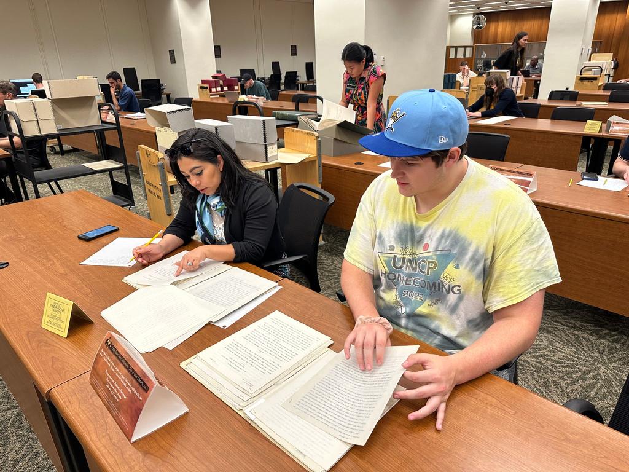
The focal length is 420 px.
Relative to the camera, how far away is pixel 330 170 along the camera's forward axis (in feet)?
10.4

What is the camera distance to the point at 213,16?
35.7 feet

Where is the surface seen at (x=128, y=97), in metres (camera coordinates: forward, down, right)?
(6.22, -2.05, -2.74)

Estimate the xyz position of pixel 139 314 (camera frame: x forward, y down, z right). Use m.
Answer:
(1.22, 0.23, -0.51)

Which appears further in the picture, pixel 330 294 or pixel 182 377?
pixel 330 294

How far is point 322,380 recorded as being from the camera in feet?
2.98

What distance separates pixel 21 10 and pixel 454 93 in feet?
27.7

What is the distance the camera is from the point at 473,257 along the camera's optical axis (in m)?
1.05

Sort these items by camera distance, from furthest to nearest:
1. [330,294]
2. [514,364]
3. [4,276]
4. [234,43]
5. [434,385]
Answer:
[234,43] > [330,294] > [4,276] > [514,364] > [434,385]

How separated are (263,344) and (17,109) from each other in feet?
10.5

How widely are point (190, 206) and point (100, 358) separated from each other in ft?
3.19

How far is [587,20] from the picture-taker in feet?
26.2

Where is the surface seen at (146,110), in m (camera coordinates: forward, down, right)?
(3.08, -0.92, -1.23)

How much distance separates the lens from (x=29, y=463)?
1.59 m

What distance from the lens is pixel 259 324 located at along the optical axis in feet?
3.76

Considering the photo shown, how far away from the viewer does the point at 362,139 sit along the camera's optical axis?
1.11 meters

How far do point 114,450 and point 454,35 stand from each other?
1878 centimetres

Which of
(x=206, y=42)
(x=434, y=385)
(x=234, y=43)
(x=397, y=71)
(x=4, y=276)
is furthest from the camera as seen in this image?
(x=234, y=43)

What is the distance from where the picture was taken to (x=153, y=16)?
31.4 feet

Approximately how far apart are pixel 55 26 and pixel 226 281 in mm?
10031

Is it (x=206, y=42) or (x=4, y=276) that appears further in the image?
(x=206, y=42)

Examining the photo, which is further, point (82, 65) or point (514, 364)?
point (82, 65)

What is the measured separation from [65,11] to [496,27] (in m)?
13.8
